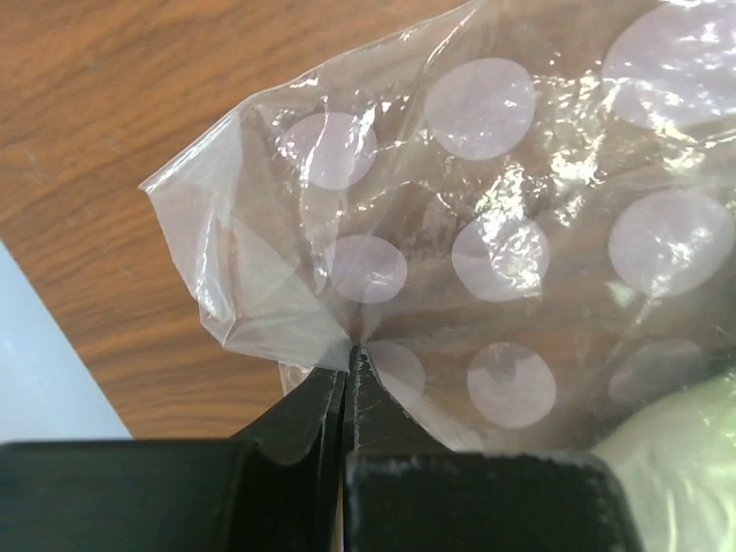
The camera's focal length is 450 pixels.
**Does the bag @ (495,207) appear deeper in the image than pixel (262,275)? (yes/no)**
No.

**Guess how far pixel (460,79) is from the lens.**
11.1 centimeters.

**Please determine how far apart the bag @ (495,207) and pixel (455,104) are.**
2.9 centimeters.

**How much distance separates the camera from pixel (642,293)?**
11.9 centimeters.

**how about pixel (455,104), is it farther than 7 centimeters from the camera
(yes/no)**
Yes.

